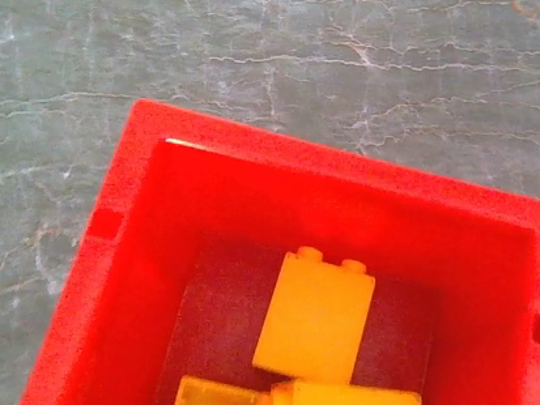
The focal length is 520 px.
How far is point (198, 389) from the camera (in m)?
0.168
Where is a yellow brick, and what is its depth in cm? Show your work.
Pixel: (311, 333)
Opposite edges: (271, 303), (362, 331)
Apparent size = √((362 − 271)² + (331 − 303)²) = 95 px
Physical size ≈ 3.1 cm
Depth = focal length × physical size ÷ apparent size = 520 × 3.1 ÷ 95 = 17.0 cm
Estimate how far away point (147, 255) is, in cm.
14.2
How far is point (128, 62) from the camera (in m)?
0.222
